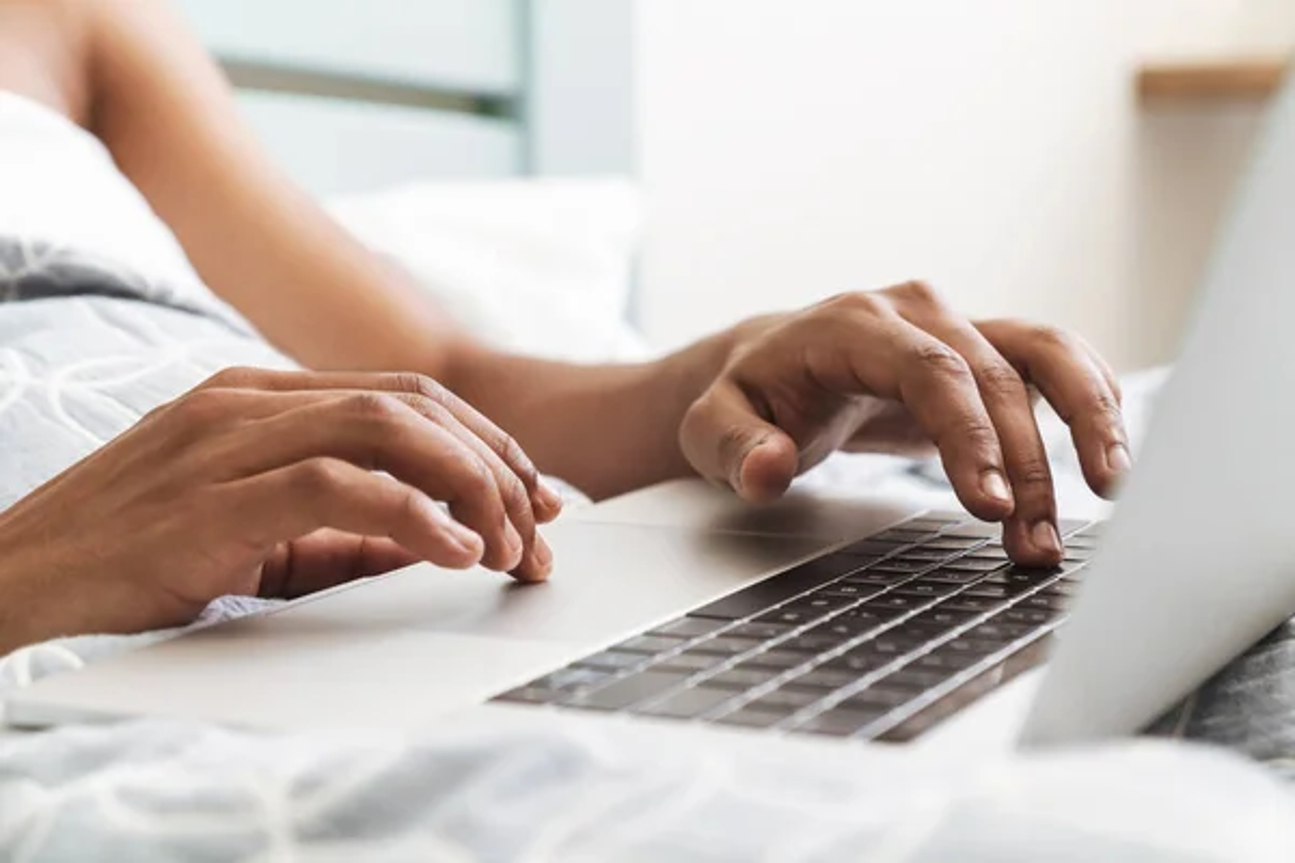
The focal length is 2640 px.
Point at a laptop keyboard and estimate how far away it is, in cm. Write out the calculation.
Position in the image: (842, 639)
Endpoints: (497, 700), (1075, 587)
Span in the image = √((1075 - 497)² + (700 - 587)²) = 589 px
Physical span ≈ 20.0 cm
Depth = focal length × physical span / span in the image = 2640 × 20.0 / 589 = 89.6 cm
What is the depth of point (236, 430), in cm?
96.7
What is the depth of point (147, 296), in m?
1.267
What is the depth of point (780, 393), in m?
1.223
